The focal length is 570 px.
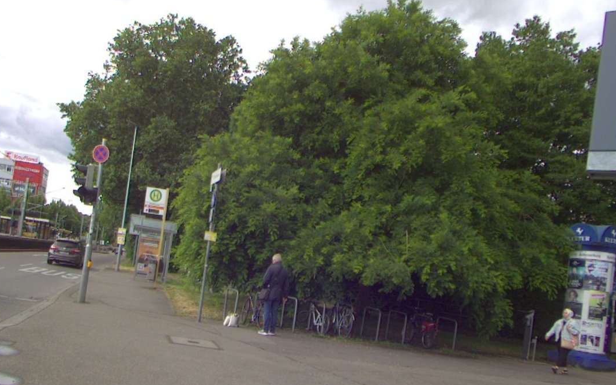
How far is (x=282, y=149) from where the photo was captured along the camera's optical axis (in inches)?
657

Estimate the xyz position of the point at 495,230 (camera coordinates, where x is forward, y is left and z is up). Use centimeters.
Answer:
(1694, -524, -108)

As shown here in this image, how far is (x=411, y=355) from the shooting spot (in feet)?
42.4

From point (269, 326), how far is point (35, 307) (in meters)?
5.16

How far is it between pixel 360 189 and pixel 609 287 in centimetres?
804

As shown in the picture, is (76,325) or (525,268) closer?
(76,325)

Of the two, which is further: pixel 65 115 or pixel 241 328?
pixel 65 115

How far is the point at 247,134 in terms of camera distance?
21892mm

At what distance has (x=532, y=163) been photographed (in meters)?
23.3

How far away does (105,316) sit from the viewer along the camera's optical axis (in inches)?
456

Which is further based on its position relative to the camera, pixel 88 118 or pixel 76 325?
pixel 88 118

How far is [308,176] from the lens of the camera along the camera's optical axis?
1732 cm

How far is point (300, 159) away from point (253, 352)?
8.77 metres

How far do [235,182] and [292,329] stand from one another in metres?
4.12

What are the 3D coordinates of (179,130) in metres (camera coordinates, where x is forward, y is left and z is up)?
(46.83, 10.65, 4.97)

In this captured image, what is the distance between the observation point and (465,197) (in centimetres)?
1550

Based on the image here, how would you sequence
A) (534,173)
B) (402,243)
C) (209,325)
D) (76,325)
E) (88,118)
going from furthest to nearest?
(88,118)
(534,173)
(402,243)
(209,325)
(76,325)

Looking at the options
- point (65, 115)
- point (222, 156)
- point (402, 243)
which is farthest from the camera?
point (65, 115)

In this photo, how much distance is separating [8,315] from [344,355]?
21.2 ft

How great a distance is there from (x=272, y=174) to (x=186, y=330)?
6.61 metres

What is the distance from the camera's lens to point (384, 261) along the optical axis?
13.2m

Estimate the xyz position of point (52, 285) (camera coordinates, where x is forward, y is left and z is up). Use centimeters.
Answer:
(1754, 832, -286)

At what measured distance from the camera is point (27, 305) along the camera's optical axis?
1167 centimetres
